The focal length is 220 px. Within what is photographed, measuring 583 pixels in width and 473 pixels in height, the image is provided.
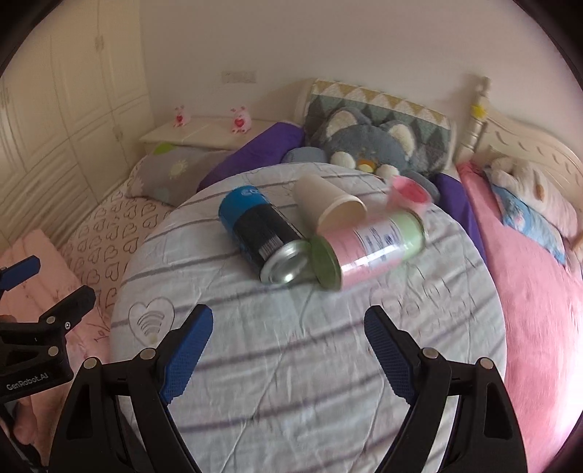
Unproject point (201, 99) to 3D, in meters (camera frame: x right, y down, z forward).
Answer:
(-0.596, -1.050, 1.231)

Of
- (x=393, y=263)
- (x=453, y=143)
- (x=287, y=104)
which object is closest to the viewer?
(x=393, y=263)

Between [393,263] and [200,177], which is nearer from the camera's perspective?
[393,263]

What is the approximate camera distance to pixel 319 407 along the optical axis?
0.168 m

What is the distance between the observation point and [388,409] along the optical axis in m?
0.161

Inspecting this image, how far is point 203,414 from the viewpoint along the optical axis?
156 mm

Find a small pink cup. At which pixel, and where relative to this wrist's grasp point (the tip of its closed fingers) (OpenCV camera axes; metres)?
[410, 191], offset (0.175, -0.120, 0.150)

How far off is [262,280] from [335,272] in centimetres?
7.4

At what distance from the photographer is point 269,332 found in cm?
21.6

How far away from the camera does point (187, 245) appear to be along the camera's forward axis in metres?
0.280

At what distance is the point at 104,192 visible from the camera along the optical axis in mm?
1334

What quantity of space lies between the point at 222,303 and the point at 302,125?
944 millimetres

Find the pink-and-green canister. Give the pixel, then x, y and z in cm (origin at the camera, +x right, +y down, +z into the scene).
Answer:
(368, 247), at (8.0, -0.2, 21.2)

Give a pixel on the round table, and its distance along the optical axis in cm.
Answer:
[328, 382], 18.4 cm

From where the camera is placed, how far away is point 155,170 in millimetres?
983

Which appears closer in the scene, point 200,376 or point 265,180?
point 200,376

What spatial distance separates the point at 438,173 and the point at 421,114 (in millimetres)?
284

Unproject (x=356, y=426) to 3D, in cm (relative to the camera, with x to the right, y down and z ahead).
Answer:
(6.5, 16.4, 15.3)

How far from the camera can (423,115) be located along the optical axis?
2.388 ft

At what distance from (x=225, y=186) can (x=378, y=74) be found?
100.7cm
